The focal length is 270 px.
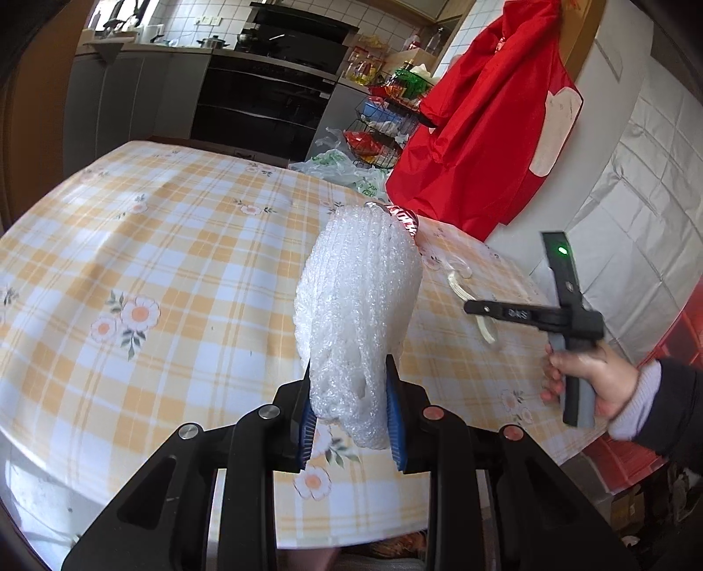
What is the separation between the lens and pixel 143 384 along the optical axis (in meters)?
0.147

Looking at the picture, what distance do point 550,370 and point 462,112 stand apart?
0.551 metres

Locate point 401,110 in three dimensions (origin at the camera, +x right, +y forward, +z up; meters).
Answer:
(0.260, 1.118, 0.907)

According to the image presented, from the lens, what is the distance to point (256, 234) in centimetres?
32.4

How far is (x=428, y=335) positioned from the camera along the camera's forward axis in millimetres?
319

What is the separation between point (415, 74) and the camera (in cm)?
94.5

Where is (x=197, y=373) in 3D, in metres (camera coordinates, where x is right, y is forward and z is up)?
(-0.116, 0.176, -0.062)

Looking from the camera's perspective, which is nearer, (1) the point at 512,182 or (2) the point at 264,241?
(2) the point at 264,241

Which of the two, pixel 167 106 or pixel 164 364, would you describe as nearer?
pixel 164 364

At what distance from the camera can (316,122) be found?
5.254ft

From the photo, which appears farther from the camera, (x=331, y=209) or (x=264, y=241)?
(x=331, y=209)

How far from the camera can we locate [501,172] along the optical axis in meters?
0.542

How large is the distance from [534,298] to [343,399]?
2.437ft

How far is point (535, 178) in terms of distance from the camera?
52.5 centimetres

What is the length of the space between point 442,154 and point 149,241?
23.35 inches

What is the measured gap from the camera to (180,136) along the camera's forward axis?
56.62 inches

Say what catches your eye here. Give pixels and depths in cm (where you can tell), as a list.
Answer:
- wire rack (387,119)
- fork (457,286): 43.5 cm
- red cloth (483,132): 48.5 cm
- checked tablecloth (176,286): 22.0 cm

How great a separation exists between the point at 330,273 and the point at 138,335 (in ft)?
0.583
